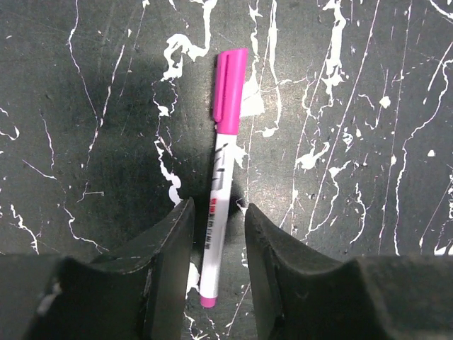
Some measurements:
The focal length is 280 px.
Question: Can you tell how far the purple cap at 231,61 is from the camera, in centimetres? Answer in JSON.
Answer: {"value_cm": 12.7}

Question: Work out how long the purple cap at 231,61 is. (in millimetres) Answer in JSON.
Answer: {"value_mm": 39}

